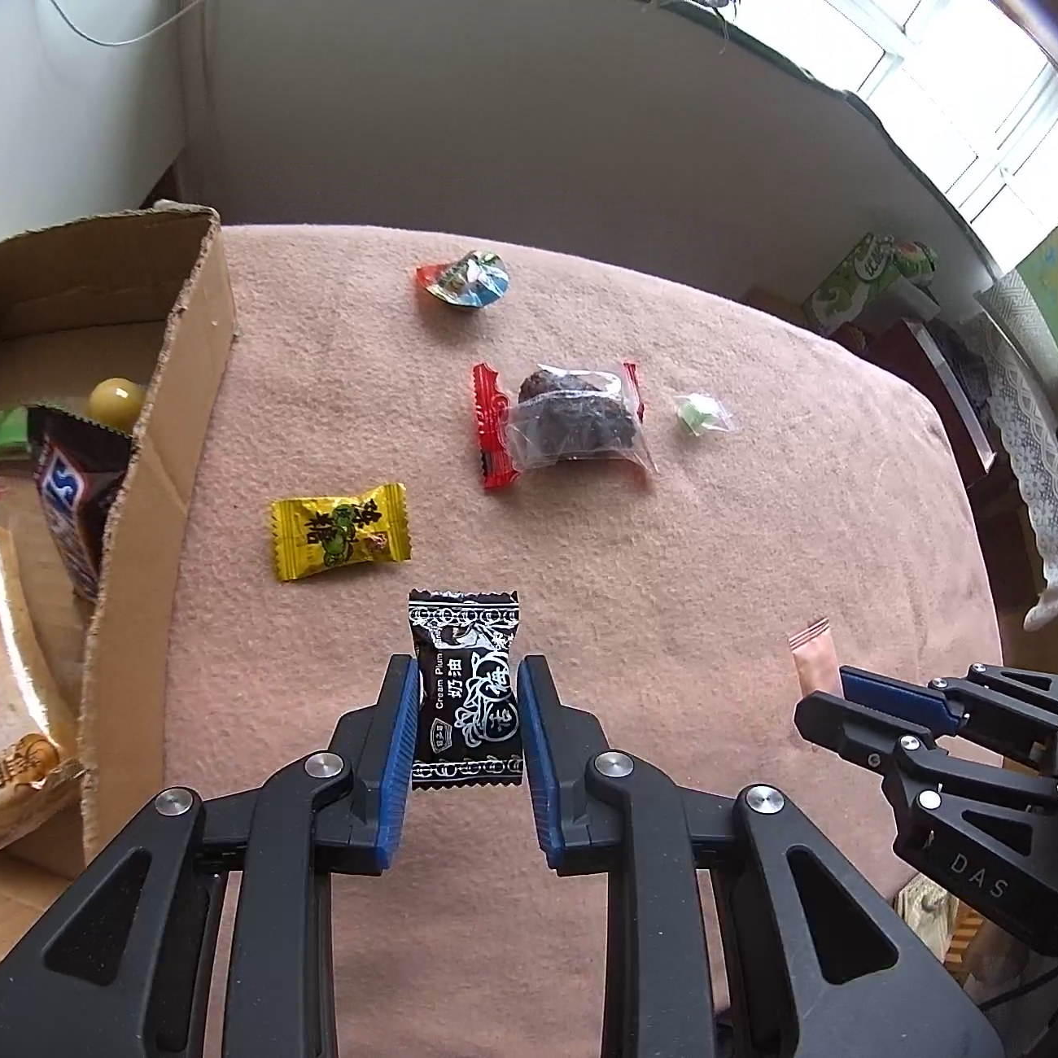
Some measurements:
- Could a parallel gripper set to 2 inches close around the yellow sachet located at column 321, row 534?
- yes
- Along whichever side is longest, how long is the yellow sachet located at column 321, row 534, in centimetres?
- It measures roughly 4.8 centimetres.
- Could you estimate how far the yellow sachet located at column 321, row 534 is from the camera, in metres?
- I'd estimate 0.167 metres.
